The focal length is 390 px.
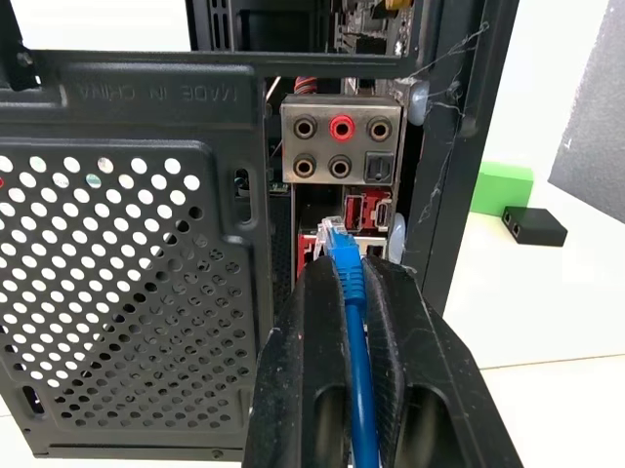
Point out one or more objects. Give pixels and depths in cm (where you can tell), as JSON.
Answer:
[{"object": "thin bright-blue ethernet cable", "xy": [354, 331]}, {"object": "tall black metal computer tower", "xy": [126, 292], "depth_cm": 14.4}]

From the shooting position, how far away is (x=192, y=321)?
0.498 feet

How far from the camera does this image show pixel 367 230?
135 millimetres

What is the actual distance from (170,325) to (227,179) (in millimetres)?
67

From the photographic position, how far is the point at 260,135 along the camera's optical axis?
4.68 inches

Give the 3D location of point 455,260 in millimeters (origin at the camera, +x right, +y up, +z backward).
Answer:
(52, -10, -135)

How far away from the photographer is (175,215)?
12.8cm

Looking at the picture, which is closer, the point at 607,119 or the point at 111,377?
the point at 111,377

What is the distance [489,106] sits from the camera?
0.361 ft

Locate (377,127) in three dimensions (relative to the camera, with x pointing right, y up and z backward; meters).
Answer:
(0.022, 0.032, -0.118)

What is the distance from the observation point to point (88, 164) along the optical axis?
0.390 ft

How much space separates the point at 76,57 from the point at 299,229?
8.6 cm

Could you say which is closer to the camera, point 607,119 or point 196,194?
point 196,194

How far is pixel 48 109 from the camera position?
4.35 inches

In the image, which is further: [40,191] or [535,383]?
[535,383]

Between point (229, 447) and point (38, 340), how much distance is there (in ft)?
0.331

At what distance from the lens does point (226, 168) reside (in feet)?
0.404

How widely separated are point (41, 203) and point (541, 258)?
1.345 ft
